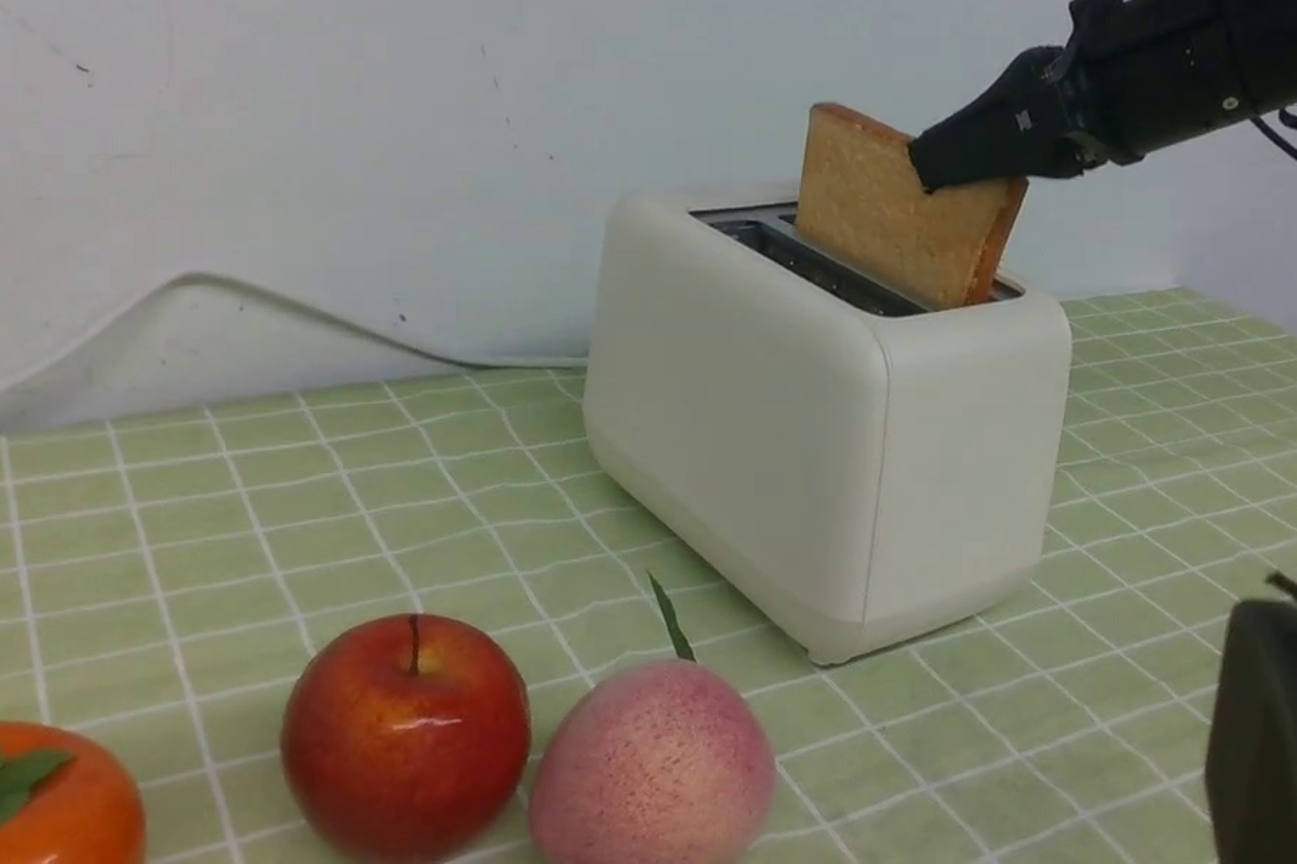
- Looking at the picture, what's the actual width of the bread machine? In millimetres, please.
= 170
